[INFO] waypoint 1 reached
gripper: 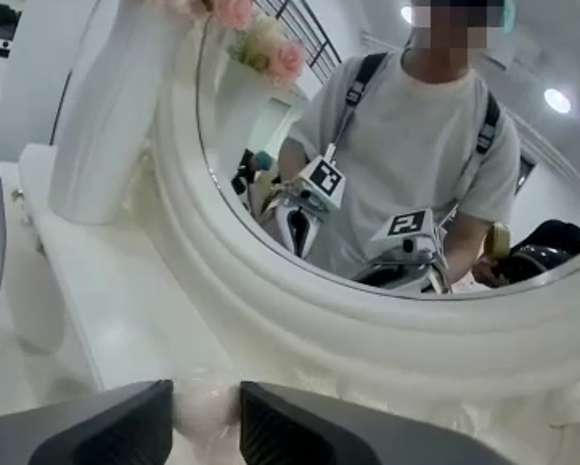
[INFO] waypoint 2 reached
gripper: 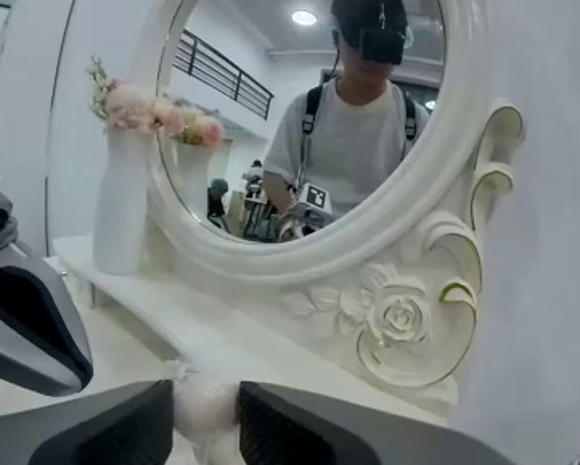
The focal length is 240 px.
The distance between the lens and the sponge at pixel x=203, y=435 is 8cm.
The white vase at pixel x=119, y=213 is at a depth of 32cm.
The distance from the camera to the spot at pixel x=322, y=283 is 29cm.
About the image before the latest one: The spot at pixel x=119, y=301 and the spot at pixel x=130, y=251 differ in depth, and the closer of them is the spot at pixel x=119, y=301.
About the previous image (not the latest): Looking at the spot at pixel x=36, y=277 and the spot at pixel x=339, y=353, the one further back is the spot at pixel x=36, y=277.
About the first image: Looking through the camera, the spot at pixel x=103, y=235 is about 22cm away.
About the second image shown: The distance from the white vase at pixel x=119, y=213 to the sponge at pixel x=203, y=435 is 35cm.
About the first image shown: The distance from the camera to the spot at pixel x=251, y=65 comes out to 28cm.
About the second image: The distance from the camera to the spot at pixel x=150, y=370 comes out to 27cm.
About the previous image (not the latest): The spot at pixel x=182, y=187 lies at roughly 22cm from the camera.
